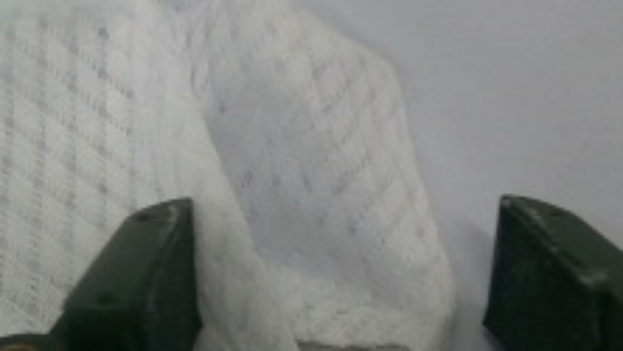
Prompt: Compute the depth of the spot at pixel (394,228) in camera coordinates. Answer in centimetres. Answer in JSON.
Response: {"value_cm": 9}

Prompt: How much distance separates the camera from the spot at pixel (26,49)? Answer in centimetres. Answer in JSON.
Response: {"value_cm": 13}

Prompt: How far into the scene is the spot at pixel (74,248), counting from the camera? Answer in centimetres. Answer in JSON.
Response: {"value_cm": 10}

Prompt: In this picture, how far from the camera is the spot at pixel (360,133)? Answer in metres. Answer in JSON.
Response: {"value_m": 0.10}

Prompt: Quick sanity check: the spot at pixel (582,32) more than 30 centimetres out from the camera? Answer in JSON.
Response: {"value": false}

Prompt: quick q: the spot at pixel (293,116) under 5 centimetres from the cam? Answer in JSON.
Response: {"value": false}

